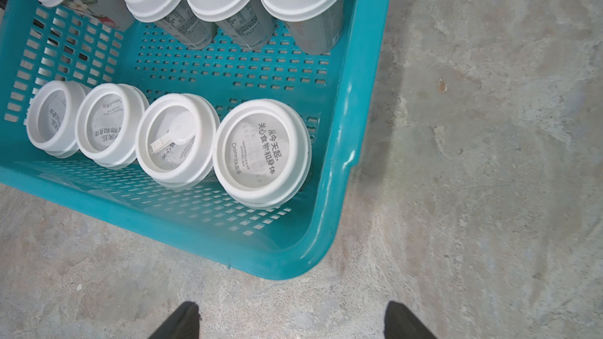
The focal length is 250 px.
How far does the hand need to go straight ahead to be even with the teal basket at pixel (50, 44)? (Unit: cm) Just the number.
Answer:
24.2
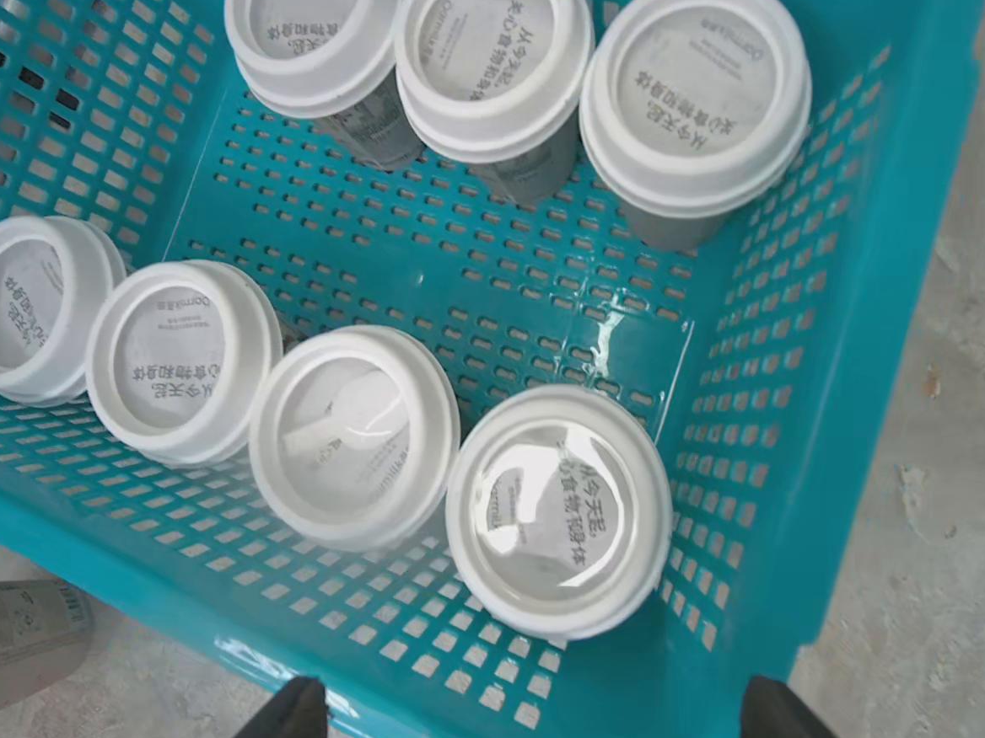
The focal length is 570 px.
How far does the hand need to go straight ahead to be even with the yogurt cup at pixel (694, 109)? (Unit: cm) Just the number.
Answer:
14.7
